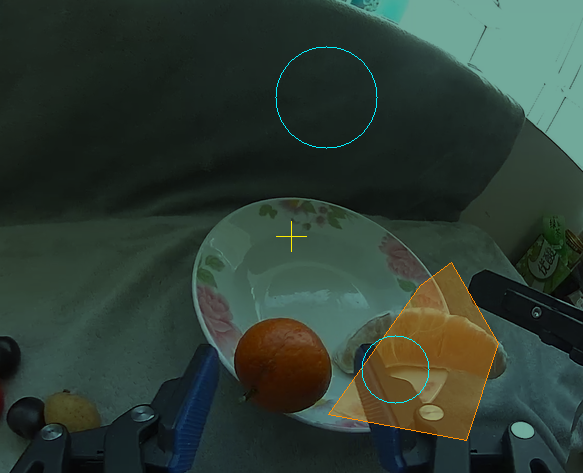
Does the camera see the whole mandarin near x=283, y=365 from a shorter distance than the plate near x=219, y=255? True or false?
True.
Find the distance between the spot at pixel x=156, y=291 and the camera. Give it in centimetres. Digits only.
19.0
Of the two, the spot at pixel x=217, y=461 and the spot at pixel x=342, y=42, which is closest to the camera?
spot at pixel x=217, y=461
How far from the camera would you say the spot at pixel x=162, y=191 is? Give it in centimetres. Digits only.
26.2
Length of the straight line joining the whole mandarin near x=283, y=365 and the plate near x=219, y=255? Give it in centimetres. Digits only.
10.7
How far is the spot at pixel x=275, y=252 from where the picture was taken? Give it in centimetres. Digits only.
23.4
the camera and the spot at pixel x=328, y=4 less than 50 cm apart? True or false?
True.
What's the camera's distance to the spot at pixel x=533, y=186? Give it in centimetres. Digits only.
46.6
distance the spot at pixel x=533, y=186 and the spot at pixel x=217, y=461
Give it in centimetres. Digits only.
62.5
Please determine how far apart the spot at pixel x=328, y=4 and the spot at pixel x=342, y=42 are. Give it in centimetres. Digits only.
3.4
